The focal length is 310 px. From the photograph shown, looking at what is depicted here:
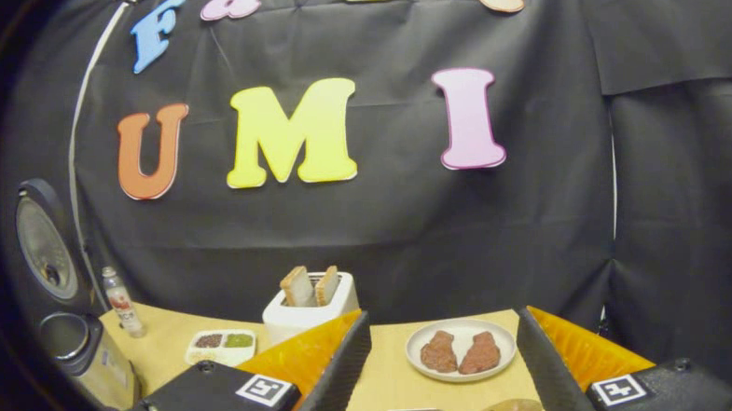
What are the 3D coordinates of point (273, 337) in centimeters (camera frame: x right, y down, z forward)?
(-14.8, 21.9, 39.4)

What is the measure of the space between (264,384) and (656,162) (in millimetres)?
885

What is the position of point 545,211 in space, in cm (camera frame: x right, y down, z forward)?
(46.4, 1.9, 67.9)

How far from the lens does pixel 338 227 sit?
72.9 centimetres

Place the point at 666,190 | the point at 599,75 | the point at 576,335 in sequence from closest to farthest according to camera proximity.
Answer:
the point at 576,335
the point at 666,190
the point at 599,75

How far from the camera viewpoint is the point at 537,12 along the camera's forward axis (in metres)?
0.606

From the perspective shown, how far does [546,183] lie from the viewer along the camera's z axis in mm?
672

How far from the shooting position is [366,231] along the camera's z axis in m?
0.720

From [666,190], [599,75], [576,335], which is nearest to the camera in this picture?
[576,335]

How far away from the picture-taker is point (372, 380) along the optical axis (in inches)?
16.60

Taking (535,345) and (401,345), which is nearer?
(535,345)

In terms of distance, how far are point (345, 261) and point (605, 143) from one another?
2.636ft

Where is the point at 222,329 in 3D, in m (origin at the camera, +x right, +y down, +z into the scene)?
(-0.364, 0.329, 0.608)

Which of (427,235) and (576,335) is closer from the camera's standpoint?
(576,335)

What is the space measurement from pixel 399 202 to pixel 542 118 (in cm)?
45.5

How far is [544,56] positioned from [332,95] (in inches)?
23.66

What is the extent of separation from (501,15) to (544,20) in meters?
0.135

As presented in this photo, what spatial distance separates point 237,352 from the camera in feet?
1.626

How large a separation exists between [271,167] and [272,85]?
0.250m

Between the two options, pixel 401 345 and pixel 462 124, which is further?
pixel 462 124

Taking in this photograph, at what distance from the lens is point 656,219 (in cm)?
50.4

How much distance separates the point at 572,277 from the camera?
68.9 cm

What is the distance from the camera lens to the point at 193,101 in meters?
0.716
